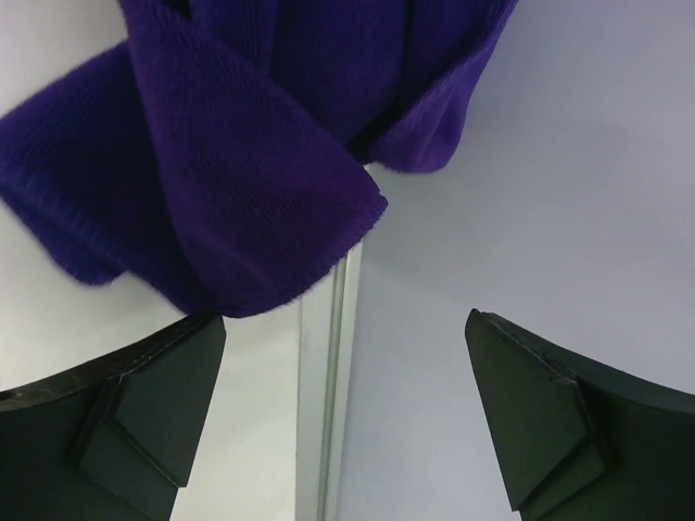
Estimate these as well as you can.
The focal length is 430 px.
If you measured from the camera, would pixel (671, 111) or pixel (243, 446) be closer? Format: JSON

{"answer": "pixel (671, 111)"}

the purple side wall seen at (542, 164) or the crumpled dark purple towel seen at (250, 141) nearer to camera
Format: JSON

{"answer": "crumpled dark purple towel"}

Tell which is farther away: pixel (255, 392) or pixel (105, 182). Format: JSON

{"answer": "pixel (255, 392)"}

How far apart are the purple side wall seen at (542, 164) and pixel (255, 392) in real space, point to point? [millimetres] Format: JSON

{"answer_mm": 170}

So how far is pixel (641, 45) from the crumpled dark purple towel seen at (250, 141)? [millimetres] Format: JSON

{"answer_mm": 143}

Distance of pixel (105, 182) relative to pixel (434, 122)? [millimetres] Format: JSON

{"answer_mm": 105}

